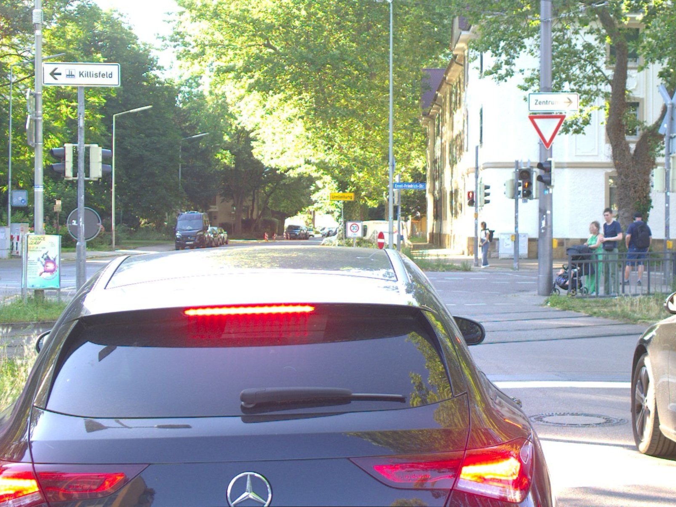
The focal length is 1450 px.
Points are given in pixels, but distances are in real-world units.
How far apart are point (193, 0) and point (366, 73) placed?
9.45 metres

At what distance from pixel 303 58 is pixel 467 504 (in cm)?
5928

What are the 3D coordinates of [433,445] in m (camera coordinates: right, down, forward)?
(0.24, 0.48, 3.68)

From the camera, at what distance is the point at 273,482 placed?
359cm

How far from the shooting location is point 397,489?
12.0 feet

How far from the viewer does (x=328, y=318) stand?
13.1 feet

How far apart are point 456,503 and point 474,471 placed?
0.64ft

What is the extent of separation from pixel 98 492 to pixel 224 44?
6297 cm

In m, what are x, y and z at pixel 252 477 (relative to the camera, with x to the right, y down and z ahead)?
(-0.21, 0.55, 3.58)

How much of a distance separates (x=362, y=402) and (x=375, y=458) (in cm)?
19

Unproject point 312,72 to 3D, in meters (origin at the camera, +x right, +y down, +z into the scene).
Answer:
(-1.10, -7.79, 62.48)

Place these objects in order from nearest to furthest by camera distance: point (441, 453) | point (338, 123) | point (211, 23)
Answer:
1. point (441, 453)
2. point (338, 123)
3. point (211, 23)

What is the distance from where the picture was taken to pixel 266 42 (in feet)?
208

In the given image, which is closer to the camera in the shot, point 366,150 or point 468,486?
point 468,486

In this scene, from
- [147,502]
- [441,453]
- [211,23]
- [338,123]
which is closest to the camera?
[147,502]

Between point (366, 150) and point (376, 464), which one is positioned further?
point (366, 150)

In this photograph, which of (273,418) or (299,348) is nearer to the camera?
(273,418)

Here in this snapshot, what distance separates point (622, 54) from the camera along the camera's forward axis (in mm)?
47688

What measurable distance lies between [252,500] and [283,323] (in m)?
0.60

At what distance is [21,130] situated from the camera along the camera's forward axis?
66.0 m

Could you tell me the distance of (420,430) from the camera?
147 inches

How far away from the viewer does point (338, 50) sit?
2480 inches

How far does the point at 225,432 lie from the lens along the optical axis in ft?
12.4
